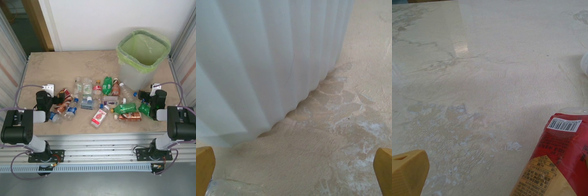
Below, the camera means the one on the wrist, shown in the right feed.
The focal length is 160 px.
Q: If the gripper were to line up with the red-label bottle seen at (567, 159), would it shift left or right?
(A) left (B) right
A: B
